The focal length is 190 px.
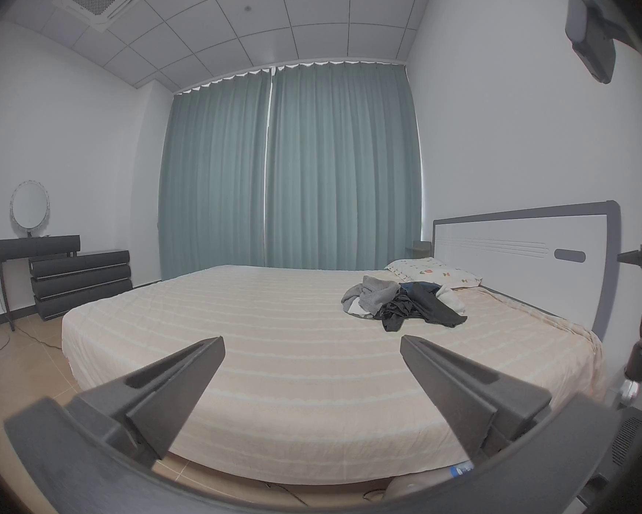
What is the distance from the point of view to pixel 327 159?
1865 millimetres

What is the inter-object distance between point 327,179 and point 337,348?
5.685 ft

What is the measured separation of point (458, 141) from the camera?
1.10 meters

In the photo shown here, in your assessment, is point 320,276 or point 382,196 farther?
point 382,196

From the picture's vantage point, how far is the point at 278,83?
1762 mm

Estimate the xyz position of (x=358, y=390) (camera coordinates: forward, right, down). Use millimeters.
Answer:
(359, 81, 283)

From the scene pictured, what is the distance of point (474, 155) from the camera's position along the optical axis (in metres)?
0.95

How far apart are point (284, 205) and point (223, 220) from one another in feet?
2.43

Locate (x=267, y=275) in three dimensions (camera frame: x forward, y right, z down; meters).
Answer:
(1.402, -0.403, 0.141)

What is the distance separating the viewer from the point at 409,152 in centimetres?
180.0

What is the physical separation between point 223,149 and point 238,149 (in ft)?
0.67

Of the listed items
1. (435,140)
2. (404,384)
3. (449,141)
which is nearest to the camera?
(404,384)

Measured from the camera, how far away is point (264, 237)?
200.6 centimetres

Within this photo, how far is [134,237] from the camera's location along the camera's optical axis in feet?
5.67

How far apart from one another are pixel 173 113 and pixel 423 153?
11.068ft

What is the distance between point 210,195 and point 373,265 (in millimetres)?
2017

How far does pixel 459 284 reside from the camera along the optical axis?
99.7 centimetres

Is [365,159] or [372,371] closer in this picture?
[372,371]

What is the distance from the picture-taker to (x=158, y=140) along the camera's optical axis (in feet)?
5.96

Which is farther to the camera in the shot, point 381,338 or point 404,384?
point 381,338

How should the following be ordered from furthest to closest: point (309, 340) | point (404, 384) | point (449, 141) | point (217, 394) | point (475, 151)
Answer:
point (449, 141), point (475, 151), point (309, 340), point (404, 384), point (217, 394)

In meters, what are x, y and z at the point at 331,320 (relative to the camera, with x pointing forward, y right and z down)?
(0.696, 0.040, 0.234)

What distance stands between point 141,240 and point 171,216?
50.9 centimetres
